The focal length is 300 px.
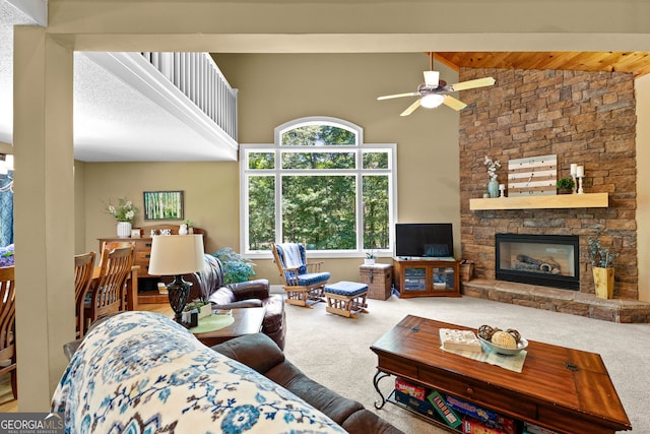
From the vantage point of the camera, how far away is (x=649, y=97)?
11.9ft

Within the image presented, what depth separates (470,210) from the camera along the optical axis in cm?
515

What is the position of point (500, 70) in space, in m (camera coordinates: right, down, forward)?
(2.86, -2.39, 4.83)

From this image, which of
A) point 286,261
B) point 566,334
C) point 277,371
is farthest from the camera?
point 286,261

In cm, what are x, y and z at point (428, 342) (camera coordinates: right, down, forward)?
(73, 89, 210)

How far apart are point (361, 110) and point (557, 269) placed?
159 inches

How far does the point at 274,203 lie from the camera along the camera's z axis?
17.7ft

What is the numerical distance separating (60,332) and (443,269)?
4.74 meters

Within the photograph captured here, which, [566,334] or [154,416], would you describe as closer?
[154,416]

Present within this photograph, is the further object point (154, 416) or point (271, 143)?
point (271, 143)

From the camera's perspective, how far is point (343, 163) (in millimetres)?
5453

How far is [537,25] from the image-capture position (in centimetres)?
148

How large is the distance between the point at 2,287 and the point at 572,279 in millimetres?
6121

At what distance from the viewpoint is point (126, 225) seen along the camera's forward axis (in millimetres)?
4746

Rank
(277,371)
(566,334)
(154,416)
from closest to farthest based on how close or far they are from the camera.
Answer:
(154,416) < (277,371) < (566,334)

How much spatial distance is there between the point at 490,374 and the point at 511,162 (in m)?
4.06

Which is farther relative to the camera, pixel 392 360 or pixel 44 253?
pixel 392 360

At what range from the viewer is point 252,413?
0.50 m

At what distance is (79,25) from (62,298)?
1366 mm

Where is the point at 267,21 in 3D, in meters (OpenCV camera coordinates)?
(-0.29, -0.99, 1.50)

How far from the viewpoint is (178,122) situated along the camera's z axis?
2982 millimetres

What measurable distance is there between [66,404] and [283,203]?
4.63m

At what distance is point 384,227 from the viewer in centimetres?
544
